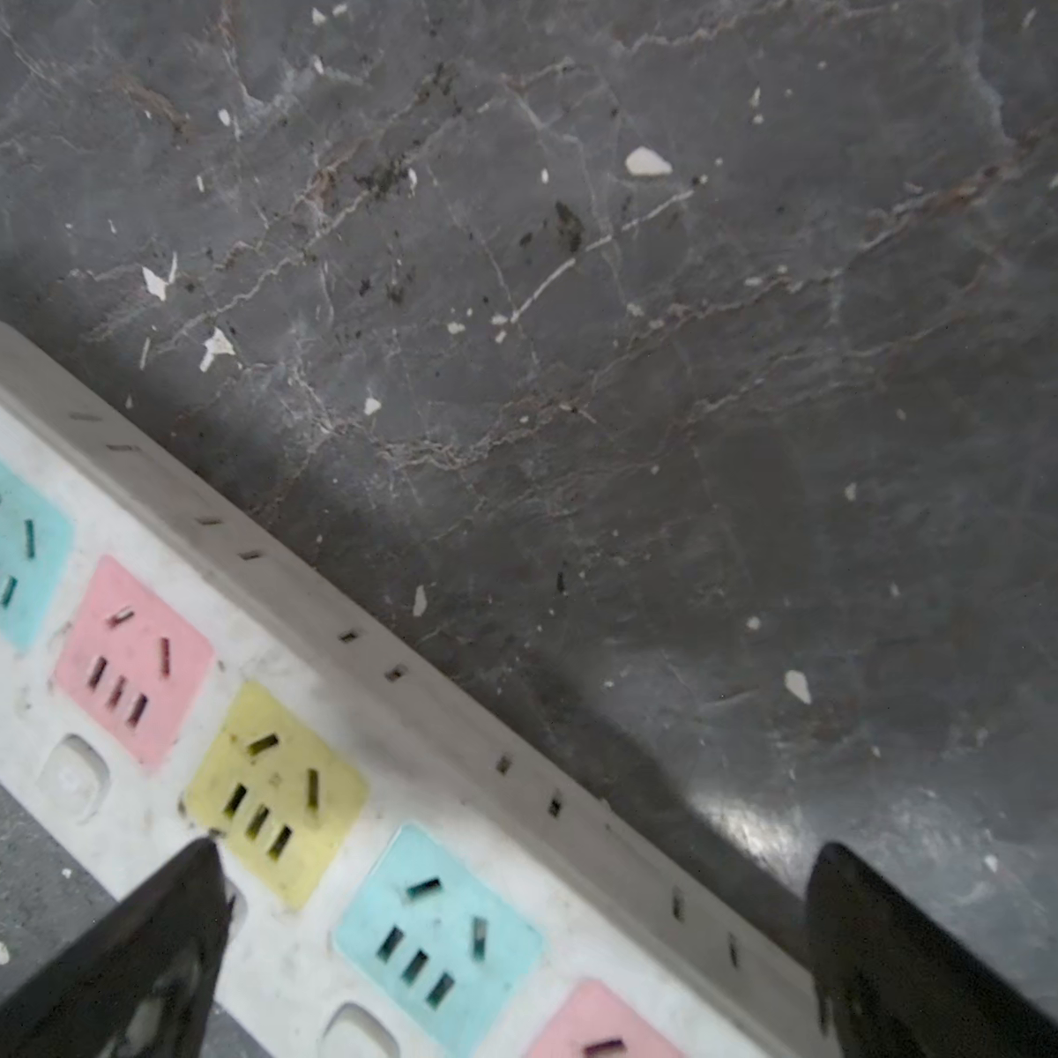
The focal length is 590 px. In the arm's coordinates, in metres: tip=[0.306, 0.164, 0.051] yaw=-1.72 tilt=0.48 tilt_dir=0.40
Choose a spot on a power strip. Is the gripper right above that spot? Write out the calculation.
Power strip: pixel (136, 655)
Spot straight below the gripper: (556, 803)
Error right in the image ≈ -0.090 m
Error up in the image ≈ 0.023 m
Image right, in the arm's axes = (cos(yaw), sin(yaw)) = (cos(-1.72), sin(-1.72)) = (-0.149, -0.989)
Image up, in the arm's axes = (-sin(yaw), cos(yaw)) = (0.989, -0.149)
Move = error right × image right + error up × image up = -0.090 × (-0.149, -0.989) + 0.023 × (0.989, -0.149) = (0.036, 0.086) m
Goal = tip + move = (0.306, 0.164) + (0.036, 0.086) = (0.342, 0.250) m
Distance to move = √(0.036² + 0.086²) = 0.093 m
Lined up (within 0.02 m)? 0.093 ≥ 0.02, so no
